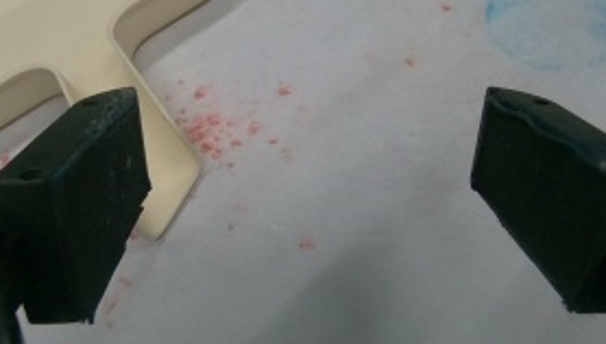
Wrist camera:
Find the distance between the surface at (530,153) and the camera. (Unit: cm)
8.7 cm

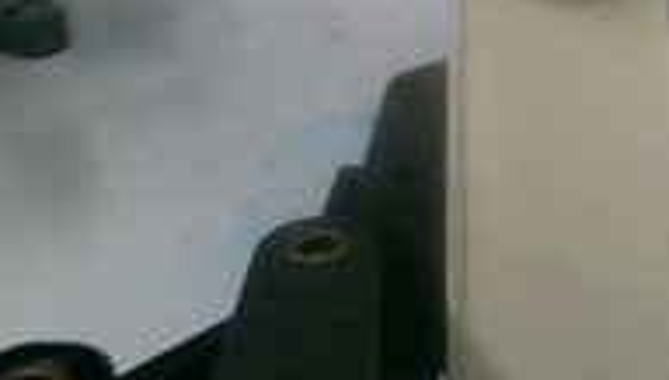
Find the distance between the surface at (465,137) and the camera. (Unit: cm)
8.3 cm

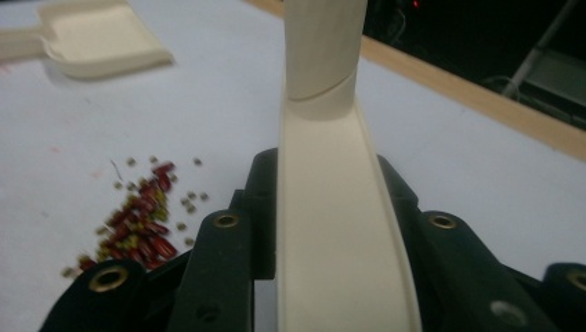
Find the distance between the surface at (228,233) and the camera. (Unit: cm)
6.9 cm

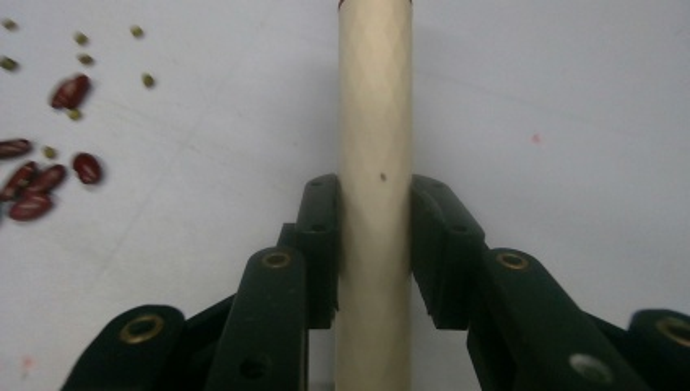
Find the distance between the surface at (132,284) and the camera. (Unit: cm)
12.2 cm

